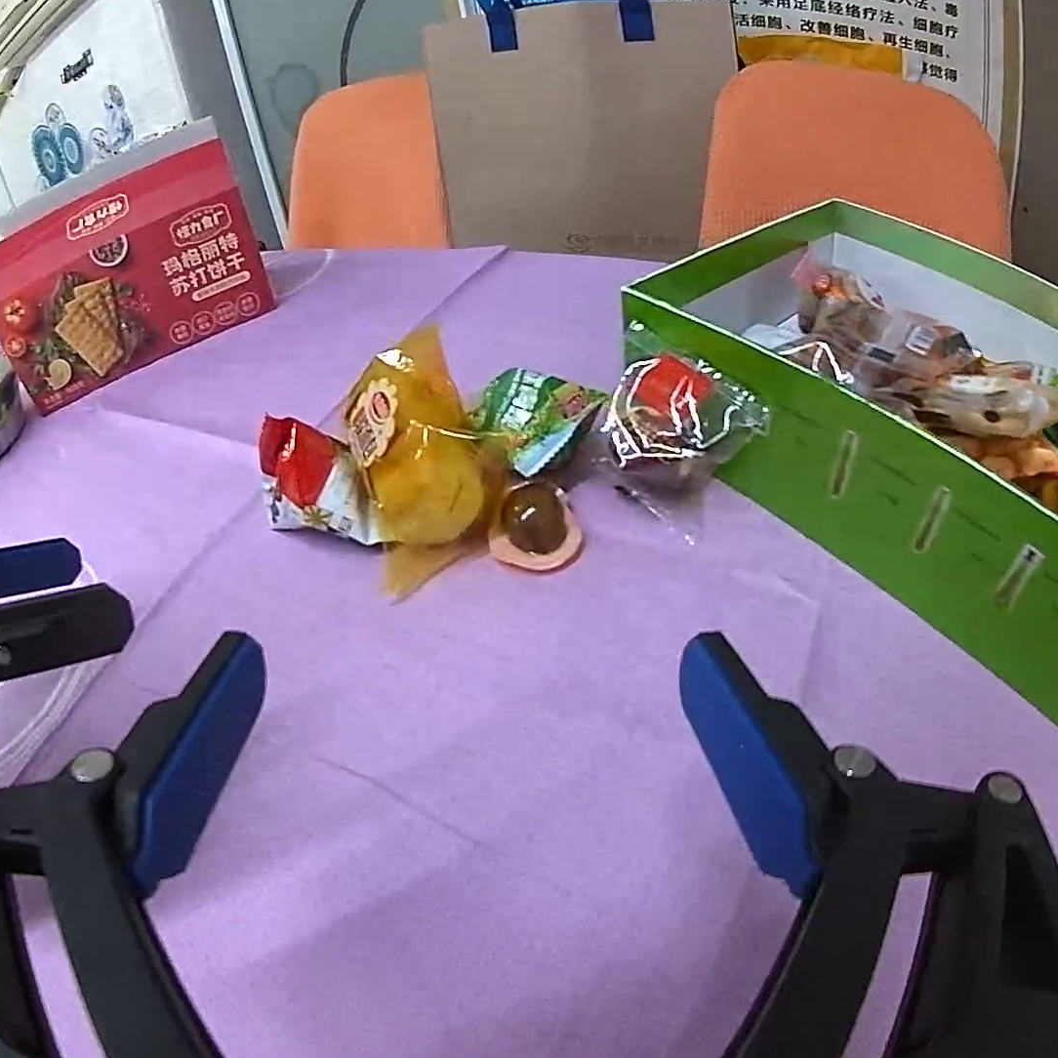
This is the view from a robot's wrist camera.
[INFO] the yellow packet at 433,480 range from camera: 21.0 centimetres.
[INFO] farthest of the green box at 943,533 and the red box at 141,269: The red box.
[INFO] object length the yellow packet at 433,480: 9.4 centimetres.
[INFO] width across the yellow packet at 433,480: 4.8 centimetres.
